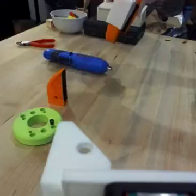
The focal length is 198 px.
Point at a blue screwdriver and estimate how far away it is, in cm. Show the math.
Location: (76, 60)
Edge pixels: (42, 54), (110, 68)
Apparent size = sqrt((110 - 42)**2 + (68 - 54)**2) = 69 px
Real size ~ 21.5 cm
Depth = focal length * real size / apparent size = 198 * 21.5 / 69 = 61.7 cm
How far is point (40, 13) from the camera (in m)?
2.570
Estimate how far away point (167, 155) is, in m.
0.358
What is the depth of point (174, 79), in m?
0.586
